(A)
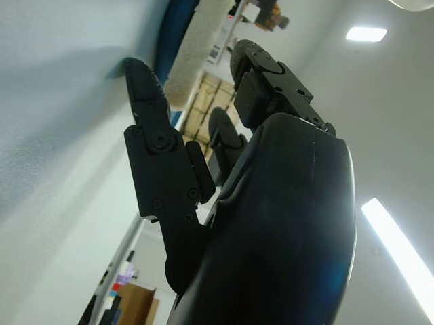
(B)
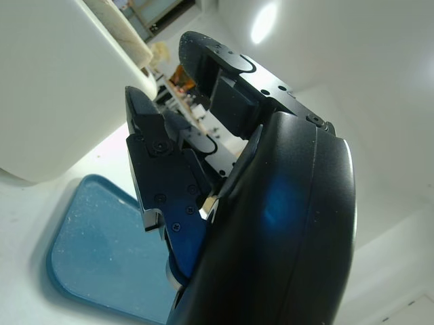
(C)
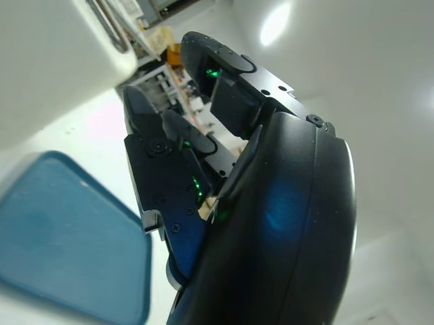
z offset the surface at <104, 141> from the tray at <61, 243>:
0.19 m.
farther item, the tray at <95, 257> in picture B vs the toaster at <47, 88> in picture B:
The tray.
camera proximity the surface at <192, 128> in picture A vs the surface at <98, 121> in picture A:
The surface at <98, 121> in picture A.
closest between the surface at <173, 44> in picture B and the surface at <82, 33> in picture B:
The surface at <82, 33> in picture B.
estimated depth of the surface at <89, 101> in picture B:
0.18 m.
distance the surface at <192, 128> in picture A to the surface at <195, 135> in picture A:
0.14 m.
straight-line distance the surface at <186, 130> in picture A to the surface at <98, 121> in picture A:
3.71 m.
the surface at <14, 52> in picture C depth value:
0.15 m.
